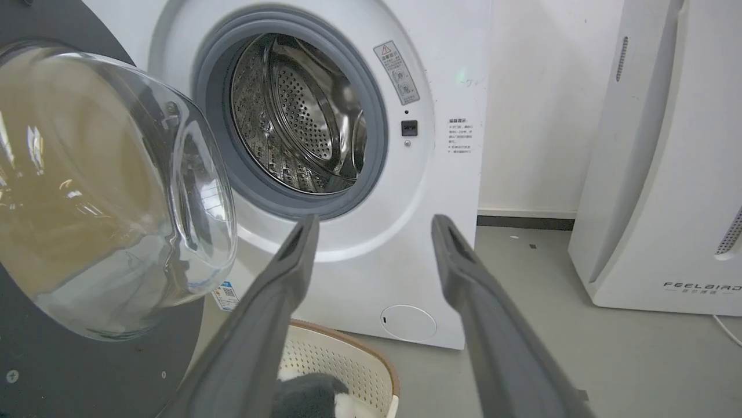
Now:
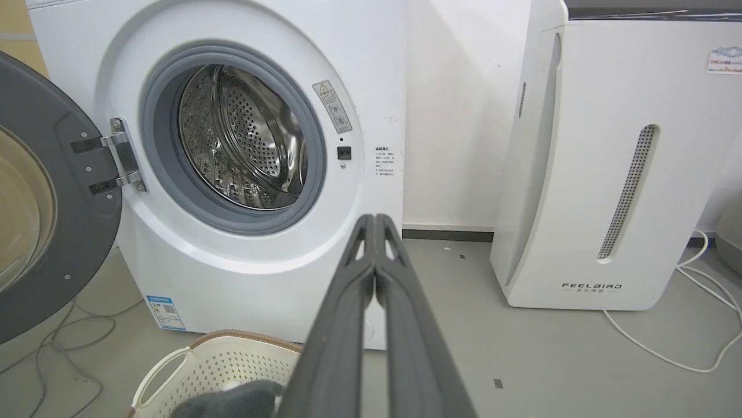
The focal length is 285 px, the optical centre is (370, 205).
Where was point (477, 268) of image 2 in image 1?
[551, 260]
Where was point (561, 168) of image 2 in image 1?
[679, 141]
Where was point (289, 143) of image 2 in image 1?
[341, 124]
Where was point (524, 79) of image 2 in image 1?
[626, 32]
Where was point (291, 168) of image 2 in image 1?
[343, 151]
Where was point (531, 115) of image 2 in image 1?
[637, 76]
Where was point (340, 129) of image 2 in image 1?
[405, 100]
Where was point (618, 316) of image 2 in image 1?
[732, 323]
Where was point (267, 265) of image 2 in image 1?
[323, 252]
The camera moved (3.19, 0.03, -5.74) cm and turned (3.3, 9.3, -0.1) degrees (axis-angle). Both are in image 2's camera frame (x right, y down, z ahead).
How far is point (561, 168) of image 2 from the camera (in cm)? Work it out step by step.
Same point in image 1: (679, 141)
Lens distortion: too large to triangulate
Estimated depth ~ 56.9 cm
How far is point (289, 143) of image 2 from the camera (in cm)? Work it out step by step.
Same point in image 1: (341, 124)
Lens distortion: small
With the camera's turn undone = (341, 124) rotated by (-3.3, -9.3, 0.1) degrees = (294, 139)
Shift in x = 294 - 289 = 5 px, too small to triangulate
Estimated depth ~ 86.4 cm
